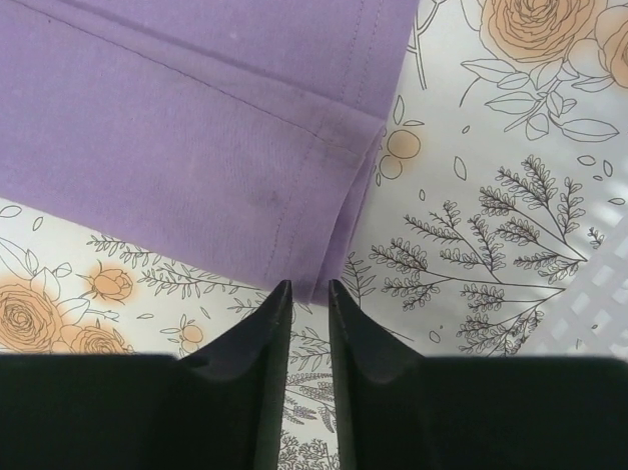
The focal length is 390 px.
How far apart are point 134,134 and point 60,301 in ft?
0.31

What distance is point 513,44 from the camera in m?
0.14

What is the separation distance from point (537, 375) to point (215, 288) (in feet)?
0.53

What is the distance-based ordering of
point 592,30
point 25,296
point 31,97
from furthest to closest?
point 25,296, point 31,97, point 592,30

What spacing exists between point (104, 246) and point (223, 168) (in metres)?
0.07

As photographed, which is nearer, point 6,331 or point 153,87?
point 153,87

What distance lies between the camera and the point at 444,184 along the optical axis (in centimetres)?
15.7

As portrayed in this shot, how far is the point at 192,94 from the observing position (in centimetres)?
15.4

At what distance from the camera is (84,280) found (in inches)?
7.33

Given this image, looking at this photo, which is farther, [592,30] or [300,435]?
[300,435]

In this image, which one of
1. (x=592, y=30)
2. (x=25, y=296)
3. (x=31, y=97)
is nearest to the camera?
(x=592, y=30)

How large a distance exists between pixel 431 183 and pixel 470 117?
28 millimetres

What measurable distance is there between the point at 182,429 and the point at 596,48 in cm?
17.3

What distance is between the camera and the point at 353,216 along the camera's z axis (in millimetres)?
163

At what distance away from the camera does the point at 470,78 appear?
14.4 centimetres

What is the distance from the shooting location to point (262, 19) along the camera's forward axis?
144 millimetres

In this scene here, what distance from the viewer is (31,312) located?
19.5 cm

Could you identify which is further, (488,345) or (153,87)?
(488,345)

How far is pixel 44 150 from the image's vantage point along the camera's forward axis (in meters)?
0.17

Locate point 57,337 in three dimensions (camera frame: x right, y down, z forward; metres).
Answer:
(-0.131, 0.052, 0.198)

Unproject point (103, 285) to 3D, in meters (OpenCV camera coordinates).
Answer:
(-0.100, 0.024, 0.186)

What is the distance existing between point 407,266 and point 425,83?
74mm

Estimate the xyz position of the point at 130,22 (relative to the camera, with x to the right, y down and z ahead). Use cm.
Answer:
(-7.0, -8.1, 14.8)
